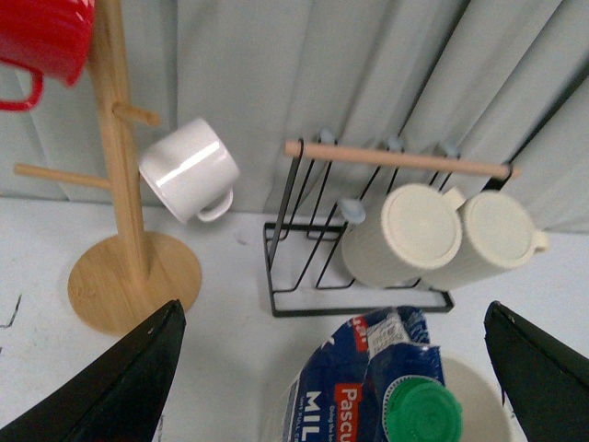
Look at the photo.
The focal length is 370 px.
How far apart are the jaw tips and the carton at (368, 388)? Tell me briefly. Distance from the fingertips to the carton at (368, 388): 0.111 metres.
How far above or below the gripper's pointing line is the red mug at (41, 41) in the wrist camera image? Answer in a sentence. From the hand camera's perspective, the red mug at (41, 41) is offset from the gripper centerline by 0.059 metres up.
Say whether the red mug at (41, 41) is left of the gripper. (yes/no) Yes
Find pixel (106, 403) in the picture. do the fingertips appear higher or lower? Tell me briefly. The fingertips are higher in the picture.
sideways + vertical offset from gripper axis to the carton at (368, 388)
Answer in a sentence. To center the carton at (368, 388) on the tool axis, the gripper moves 0.029 metres right and 0.097 metres down.
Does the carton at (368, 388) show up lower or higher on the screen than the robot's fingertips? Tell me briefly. In the photo, the carton at (368, 388) appears lower than the robot's fingertips.
